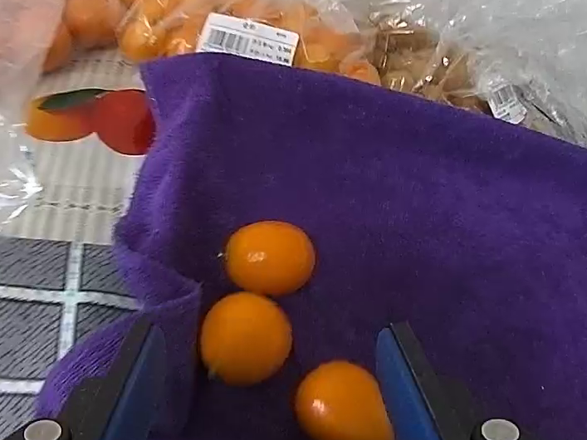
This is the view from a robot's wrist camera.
I need the width of the small orange fruit at pixel (244,330).
A: 3 cm
B: 1 cm
C: 7 cm
D: 2 cm
A
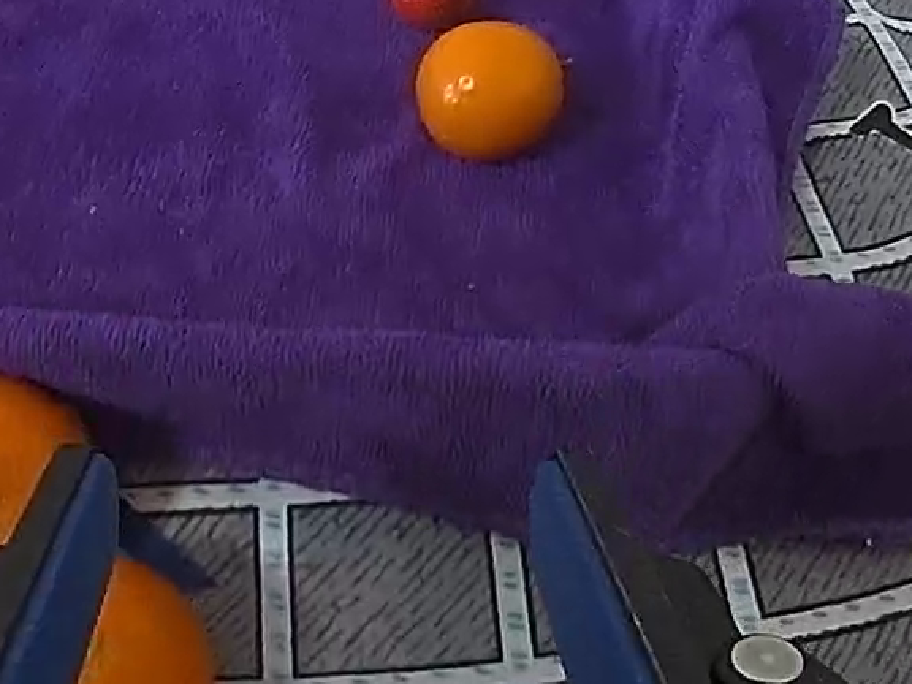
I need the width of the small orange at pixel (490,83).
A: 3 cm
B: 2 cm
C: 6 cm
A
